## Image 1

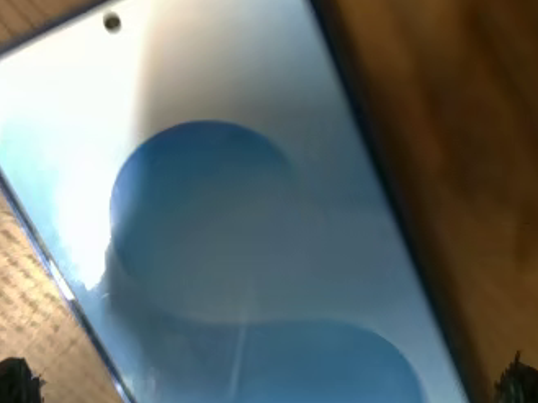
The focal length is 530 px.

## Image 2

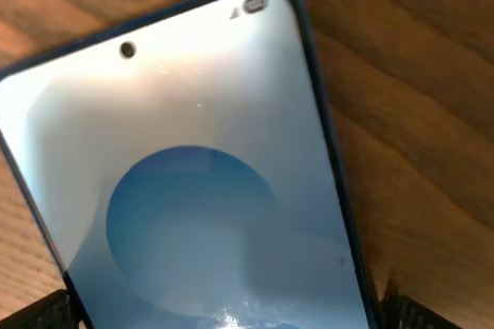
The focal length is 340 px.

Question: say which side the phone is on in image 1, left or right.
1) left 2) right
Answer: 1)

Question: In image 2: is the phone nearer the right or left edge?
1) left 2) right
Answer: 1)

